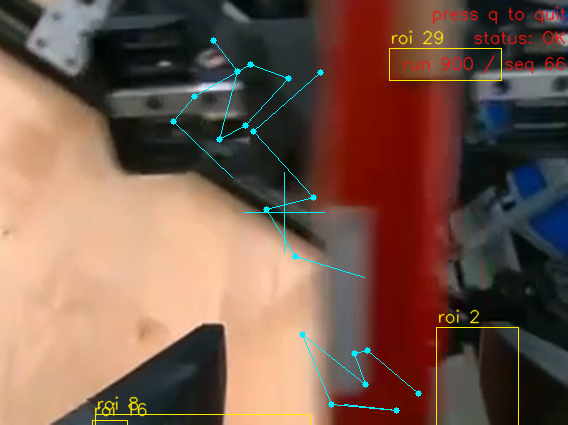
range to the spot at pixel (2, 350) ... 42 cm
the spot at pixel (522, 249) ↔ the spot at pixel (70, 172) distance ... 284 cm
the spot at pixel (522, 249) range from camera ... 303 cm
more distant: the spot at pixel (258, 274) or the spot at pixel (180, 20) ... The spot at pixel (258, 274)
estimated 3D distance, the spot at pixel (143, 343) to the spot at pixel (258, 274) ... 18 cm
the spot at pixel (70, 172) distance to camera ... 55 cm
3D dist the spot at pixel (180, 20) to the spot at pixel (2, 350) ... 30 cm
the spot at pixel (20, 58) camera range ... 59 cm
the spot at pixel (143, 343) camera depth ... 50 cm
